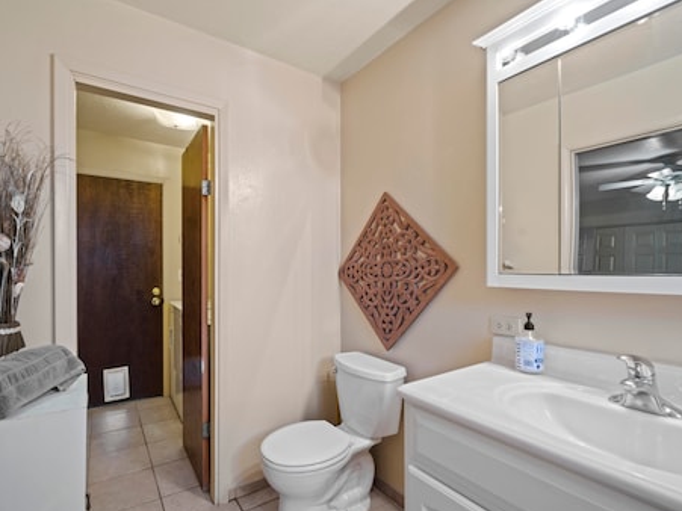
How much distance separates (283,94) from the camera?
197cm

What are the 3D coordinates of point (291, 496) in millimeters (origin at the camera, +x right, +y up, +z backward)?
(-224, -1035, -1362)

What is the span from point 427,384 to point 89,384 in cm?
288

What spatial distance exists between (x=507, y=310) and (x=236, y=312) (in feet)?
4.13

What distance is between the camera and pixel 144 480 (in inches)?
69.2

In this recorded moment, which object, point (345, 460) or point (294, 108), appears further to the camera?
point (294, 108)

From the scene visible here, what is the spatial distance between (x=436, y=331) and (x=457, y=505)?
0.77 meters

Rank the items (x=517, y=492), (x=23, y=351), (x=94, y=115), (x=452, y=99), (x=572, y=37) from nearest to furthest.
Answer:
1. (x=517, y=492)
2. (x=23, y=351)
3. (x=572, y=37)
4. (x=452, y=99)
5. (x=94, y=115)

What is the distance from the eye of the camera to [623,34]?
112 cm

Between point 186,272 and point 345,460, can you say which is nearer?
point 345,460

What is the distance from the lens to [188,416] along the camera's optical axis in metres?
1.98

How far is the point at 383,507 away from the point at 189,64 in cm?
244

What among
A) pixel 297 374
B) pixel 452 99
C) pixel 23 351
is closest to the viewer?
pixel 23 351

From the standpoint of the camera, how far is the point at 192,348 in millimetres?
1928

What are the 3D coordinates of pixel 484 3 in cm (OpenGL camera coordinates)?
(56, 101, -148)

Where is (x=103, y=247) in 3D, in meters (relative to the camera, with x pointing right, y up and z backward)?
(-2.05, 0.06, -2.69)

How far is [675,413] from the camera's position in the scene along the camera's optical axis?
2.91ft

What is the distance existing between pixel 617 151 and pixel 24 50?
2.14m

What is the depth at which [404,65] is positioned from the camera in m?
1.80

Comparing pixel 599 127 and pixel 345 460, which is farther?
pixel 345 460

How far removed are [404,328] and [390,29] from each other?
148cm

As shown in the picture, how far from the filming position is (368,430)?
1.58 m

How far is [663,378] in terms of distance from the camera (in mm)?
994
